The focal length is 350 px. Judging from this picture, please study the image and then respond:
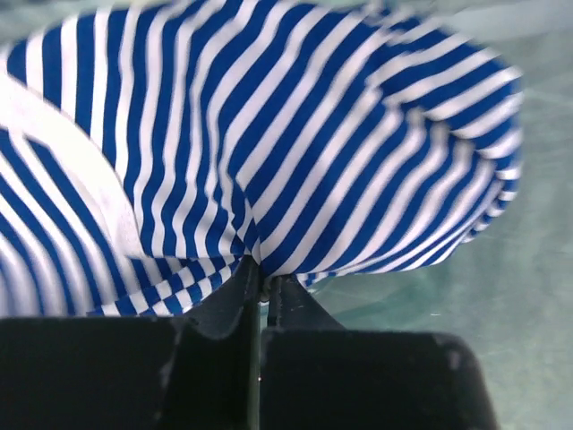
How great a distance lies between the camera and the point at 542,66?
166 millimetres

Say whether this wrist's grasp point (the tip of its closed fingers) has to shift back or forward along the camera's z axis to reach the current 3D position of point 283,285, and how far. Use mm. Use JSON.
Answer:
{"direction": "back", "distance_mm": 47}

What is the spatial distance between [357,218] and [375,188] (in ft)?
0.047

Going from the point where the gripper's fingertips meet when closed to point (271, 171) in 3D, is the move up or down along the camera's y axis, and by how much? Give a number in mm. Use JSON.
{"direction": "up", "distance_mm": 36}

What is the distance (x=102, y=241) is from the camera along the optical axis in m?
0.170

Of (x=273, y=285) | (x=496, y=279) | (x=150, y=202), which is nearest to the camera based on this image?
(x=273, y=285)

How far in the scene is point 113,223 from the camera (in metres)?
0.167

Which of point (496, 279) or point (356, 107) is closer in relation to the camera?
point (356, 107)

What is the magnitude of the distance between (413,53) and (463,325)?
16.8cm

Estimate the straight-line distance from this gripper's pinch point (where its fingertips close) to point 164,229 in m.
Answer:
0.054

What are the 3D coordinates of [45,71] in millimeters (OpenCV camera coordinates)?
(-103, -63, 149)

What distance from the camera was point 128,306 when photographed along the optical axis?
0.169 meters

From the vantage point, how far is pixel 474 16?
15.6cm

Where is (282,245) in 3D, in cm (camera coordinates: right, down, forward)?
(-0.1, 1.2, 14.3)

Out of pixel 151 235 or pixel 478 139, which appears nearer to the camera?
pixel 478 139

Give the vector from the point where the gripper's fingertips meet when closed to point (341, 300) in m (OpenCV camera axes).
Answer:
(0.039, 0.031, 0.055)

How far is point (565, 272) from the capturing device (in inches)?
8.28

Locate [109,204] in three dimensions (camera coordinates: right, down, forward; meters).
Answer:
(-0.083, -0.006, 0.165)

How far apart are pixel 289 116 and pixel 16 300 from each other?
15.7 centimetres

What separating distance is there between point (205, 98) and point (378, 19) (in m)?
0.078

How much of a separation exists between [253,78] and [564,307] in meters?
0.235

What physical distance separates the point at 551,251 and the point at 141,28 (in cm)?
24.5

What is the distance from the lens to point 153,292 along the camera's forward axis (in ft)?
0.553

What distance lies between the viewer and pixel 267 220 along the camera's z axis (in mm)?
143

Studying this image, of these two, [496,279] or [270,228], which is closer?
[270,228]

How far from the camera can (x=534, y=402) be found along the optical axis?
24.9 centimetres

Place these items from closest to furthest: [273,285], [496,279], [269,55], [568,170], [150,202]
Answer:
[273,285], [269,55], [150,202], [568,170], [496,279]
